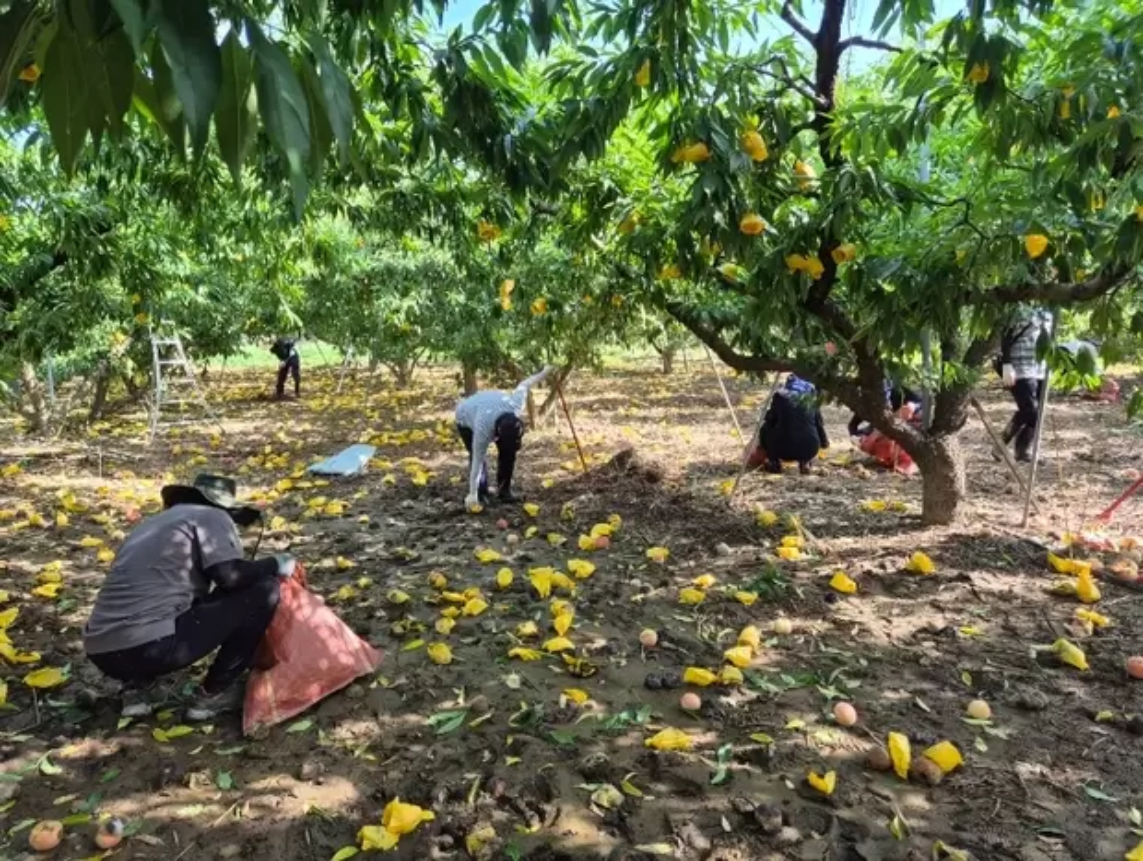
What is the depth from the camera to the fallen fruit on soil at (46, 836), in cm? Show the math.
Edges: (28, 836), (62, 836)
Physical span across the view ≈ 9.9 cm
Span in the image = 62 − 28 = 34 px
Focal length ≈ 770 px
Distance from the camera = focal length × physical span ÷ span in the image = 770 × 9.9 ÷ 34 = 224.2 cm
